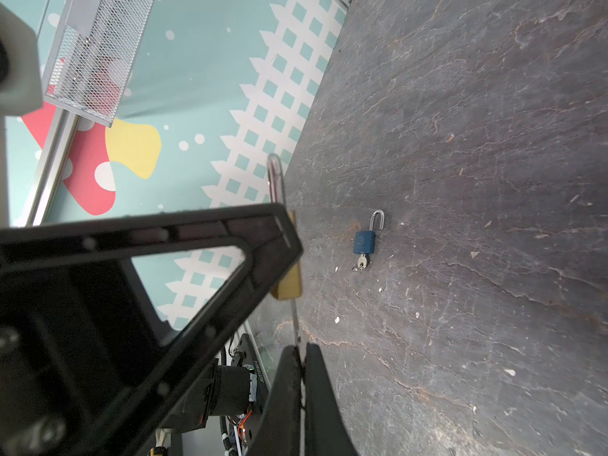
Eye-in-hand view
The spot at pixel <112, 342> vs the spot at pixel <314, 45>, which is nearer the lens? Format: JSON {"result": "spot at pixel <112, 342>"}
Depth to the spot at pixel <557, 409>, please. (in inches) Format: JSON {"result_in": 5.8}
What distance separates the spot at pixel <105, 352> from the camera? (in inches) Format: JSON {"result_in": 2.8}
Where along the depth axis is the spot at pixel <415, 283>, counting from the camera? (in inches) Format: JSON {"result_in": 9.4}
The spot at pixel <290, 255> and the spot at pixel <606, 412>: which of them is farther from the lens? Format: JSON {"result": "spot at pixel <606, 412>"}
